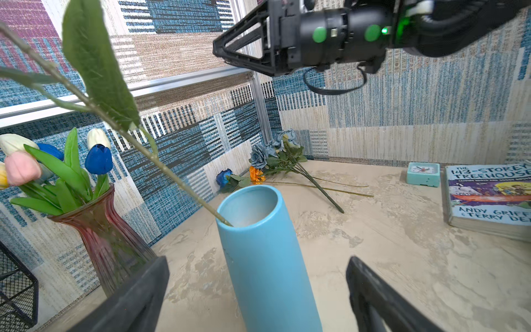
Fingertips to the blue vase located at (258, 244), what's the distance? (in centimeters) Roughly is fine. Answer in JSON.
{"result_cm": 7}

